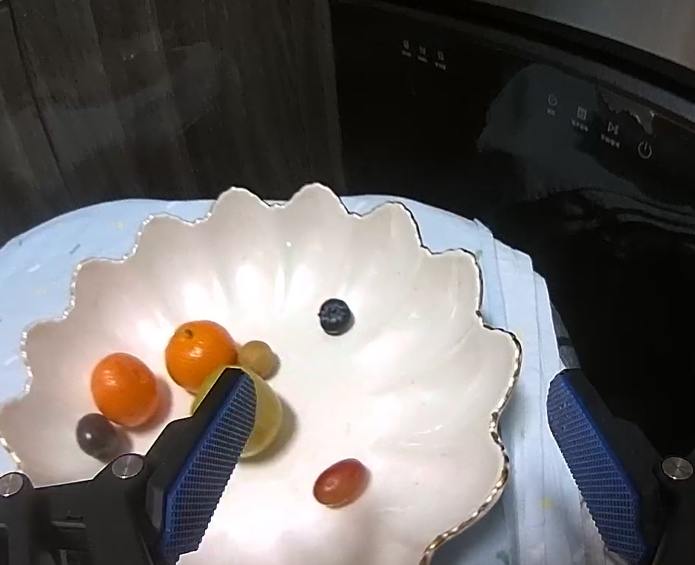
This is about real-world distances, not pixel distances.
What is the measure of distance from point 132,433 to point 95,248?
22.7 centimetres

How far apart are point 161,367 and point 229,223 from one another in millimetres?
111

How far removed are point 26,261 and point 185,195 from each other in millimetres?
271

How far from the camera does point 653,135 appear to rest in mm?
227

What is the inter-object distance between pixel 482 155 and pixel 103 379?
356 millimetres

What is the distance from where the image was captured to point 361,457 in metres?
0.23

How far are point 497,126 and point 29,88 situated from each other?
0.53 meters

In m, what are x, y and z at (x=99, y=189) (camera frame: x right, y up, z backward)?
(-0.341, 0.119, -0.548)

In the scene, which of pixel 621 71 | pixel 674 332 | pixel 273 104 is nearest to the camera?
pixel 621 71

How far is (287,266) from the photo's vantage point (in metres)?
0.31

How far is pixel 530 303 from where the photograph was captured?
0.28m

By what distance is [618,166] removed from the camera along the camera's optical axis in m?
0.27

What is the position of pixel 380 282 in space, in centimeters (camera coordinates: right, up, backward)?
(2.0, 0.0, -27.8)

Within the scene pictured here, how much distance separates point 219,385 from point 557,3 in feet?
0.99

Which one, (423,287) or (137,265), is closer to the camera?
(423,287)

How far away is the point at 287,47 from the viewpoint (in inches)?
22.19

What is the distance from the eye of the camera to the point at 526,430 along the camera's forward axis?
0.728 feet

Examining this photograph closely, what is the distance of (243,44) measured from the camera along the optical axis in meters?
0.53

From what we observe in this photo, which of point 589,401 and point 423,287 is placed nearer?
point 589,401

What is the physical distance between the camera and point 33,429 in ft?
0.68

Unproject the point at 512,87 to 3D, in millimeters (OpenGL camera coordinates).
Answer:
(129, 154, -321)

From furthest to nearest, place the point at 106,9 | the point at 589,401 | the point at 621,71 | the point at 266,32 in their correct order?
the point at 266,32
the point at 106,9
the point at 621,71
the point at 589,401

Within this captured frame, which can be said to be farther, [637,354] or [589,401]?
[637,354]
